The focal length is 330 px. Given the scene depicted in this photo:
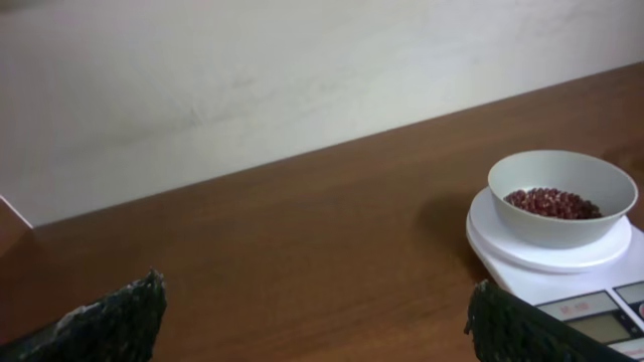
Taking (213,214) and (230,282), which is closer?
(230,282)

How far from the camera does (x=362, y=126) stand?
2.219ft

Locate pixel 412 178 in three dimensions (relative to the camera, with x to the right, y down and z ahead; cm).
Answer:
(14.5, -0.5, 52.9)

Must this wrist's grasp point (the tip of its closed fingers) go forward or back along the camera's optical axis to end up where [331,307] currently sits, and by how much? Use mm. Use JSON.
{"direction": "forward", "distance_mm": 265}

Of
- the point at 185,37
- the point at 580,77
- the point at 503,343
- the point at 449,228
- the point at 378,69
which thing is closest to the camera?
the point at 503,343

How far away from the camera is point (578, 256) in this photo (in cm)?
30.1

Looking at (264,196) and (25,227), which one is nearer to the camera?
(264,196)

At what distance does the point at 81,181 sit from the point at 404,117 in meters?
0.662

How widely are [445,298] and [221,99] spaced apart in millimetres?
496

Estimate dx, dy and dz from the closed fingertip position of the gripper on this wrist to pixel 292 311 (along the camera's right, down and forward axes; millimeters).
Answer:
(-33, 112, 271)

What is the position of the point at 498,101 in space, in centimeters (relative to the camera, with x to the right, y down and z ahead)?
(37.7, -17.3, 69.6)

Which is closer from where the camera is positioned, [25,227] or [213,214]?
[213,214]

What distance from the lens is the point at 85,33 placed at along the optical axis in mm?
520

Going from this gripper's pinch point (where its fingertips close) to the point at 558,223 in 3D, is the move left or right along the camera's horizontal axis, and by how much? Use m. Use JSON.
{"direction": "right", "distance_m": 0.207}

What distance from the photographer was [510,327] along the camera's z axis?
0.080 meters

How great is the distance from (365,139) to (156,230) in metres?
0.432

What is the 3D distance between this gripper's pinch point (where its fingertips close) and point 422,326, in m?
0.268

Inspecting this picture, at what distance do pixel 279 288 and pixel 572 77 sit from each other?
74.9 cm

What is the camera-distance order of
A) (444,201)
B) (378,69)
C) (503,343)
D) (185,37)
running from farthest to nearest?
1. (378,69)
2. (185,37)
3. (444,201)
4. (503,343)

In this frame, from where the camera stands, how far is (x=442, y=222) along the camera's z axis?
43.1 centimetres

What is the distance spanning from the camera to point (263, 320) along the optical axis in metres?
0.365

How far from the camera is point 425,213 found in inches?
17.85

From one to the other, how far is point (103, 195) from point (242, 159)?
294mm

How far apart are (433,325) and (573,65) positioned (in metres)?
0.676

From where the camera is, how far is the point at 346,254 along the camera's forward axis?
421 mm

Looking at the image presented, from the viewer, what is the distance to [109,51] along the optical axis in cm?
53.8

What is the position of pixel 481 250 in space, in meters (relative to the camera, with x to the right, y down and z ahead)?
(0.172, 0.075, 0.351)
